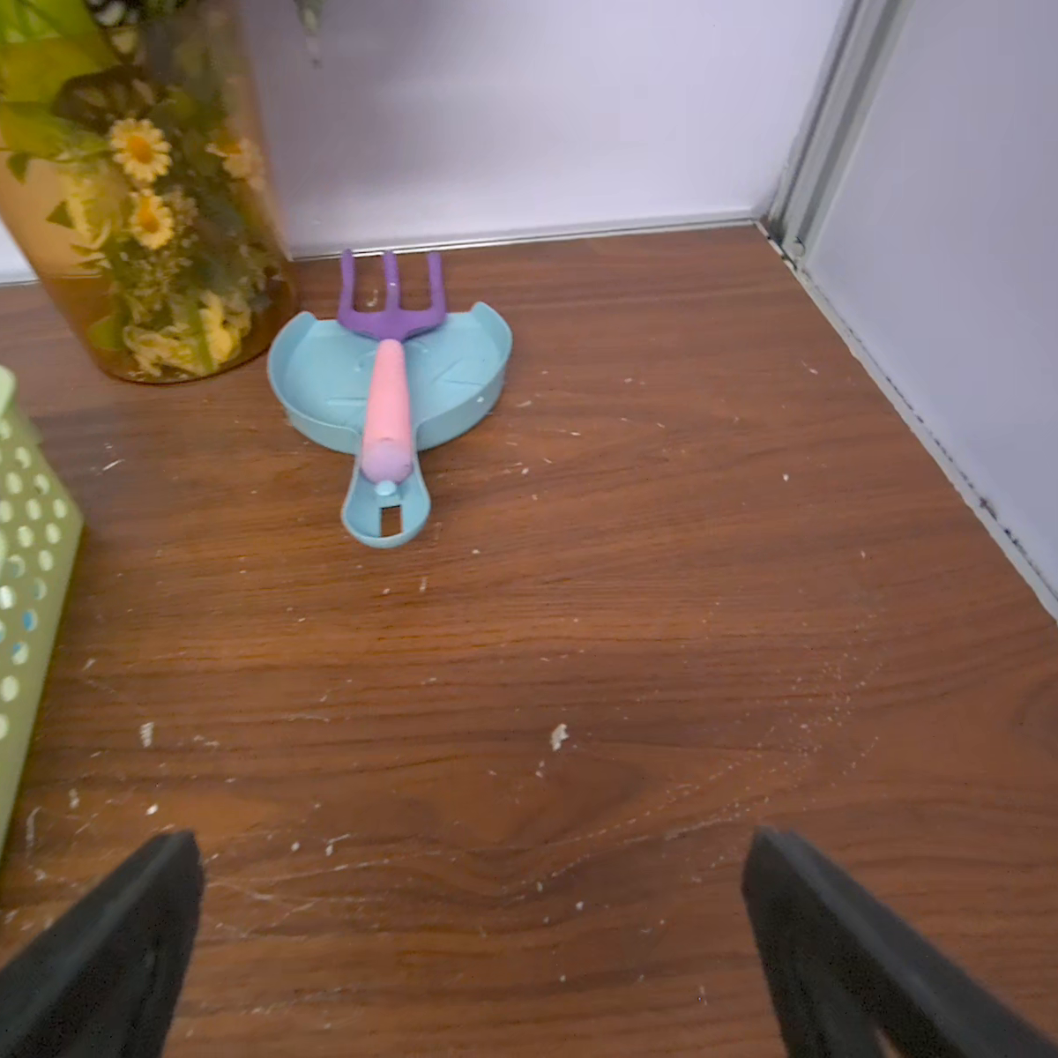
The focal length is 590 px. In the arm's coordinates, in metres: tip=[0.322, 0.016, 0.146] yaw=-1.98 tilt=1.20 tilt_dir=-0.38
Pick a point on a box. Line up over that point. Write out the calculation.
Box: pixel (39, 530)
Spot straight below the gripper: (471, 992)
Gap right in the picture: about -0.183 m
Gap up in the picture: about 0.146 m
Picture right, in the arm's axes = (cos(yaw), sin(yaw)) = (cos(-1.98), sin(-1.98)) = (-0.398, -0.917)
Picture up, in the arm's axes = (-sin(yaw), cos(yaw)) = (0.917, -0.398)
Move = gap right * picture right + gap up * picture up = -0.183 * (-0.398, -0.917) + 0.146 * (0.917, -0.398) = (0.207, 0.110) m
New position = tip + move = (0.322, 0.016) + (0.207, 0.110) = (0.529, 0.126) m
Distance to move = sqrt(0.207^2 + 0.110^2) = 0.234 m
Already lined up (within 0.02 m)? 0.234 >= 0.02, so no
